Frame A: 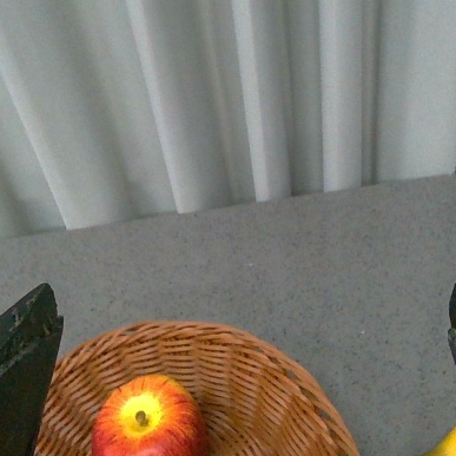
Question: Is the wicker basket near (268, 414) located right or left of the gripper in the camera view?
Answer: right

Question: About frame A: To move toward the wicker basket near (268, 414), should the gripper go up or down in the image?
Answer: down

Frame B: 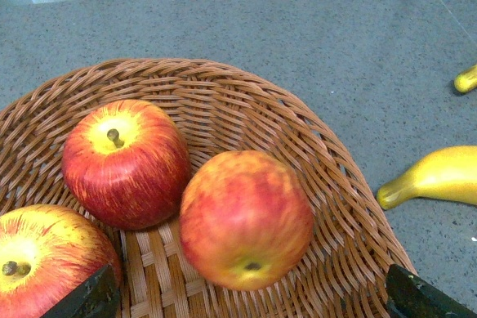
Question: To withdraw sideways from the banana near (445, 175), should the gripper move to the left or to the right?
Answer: left

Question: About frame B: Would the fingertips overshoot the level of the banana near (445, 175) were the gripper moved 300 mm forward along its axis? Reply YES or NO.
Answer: YES

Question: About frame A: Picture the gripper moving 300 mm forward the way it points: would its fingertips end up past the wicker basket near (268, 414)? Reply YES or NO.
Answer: YES

